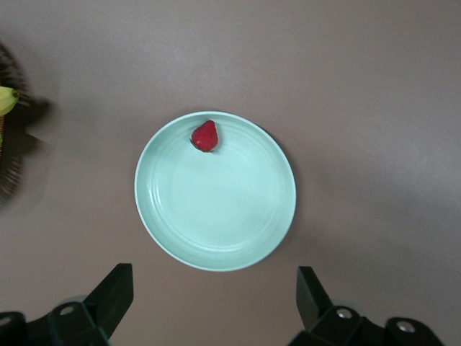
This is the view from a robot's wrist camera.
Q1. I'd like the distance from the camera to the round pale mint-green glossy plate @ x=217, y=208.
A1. 362 millimeters

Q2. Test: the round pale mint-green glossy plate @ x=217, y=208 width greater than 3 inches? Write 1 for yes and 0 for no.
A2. 1

